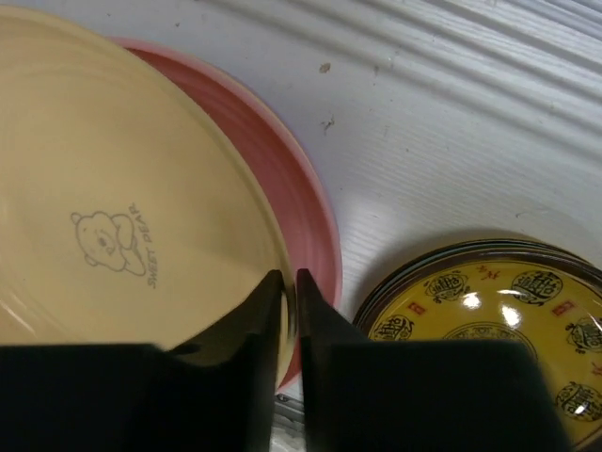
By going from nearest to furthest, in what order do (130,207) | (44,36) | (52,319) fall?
(44,36) < (130,207) < (52,319)

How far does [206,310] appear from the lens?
6.73 inches

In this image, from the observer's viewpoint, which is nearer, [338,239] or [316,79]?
[316,79]

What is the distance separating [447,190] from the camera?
0.19 m

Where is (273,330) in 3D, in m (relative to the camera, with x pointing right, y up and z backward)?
(-0.007, -0.023, -0.085)

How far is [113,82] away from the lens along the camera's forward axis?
0.14 meters

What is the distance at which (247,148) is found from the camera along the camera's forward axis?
0.18 m

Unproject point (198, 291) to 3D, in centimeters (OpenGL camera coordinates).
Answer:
(-4.8, -2.9, -17.1)

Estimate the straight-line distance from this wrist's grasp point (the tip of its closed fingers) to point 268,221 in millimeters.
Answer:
24

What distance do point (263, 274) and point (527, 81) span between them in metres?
0.15

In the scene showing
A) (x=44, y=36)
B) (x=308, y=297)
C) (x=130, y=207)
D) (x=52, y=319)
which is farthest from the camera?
(x=52, y=319)

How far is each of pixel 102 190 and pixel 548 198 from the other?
21.2cm

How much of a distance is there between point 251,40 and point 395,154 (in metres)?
0.09

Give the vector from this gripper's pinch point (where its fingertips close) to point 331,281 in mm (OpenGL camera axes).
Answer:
(21, -9, -51)

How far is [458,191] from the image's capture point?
18.8cm

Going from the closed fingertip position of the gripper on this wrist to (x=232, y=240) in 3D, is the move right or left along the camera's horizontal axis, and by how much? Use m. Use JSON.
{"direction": "left", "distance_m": 0.025}

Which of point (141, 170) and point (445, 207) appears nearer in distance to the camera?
point (141, 170)

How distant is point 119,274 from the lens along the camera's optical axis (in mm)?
179

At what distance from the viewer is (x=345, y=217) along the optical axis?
20.2cm

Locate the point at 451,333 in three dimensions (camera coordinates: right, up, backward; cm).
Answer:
(8.3, -5.9, -20.7)

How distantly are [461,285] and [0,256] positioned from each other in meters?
0.23

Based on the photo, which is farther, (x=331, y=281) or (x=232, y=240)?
(x=331, y=281)

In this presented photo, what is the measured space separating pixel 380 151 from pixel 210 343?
0.14 metres

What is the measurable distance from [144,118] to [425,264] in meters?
0.14

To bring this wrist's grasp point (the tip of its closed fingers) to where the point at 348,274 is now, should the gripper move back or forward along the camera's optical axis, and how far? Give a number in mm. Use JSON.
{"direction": "forward", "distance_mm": 64}

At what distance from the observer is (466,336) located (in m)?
0.20

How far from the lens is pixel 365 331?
200 mm
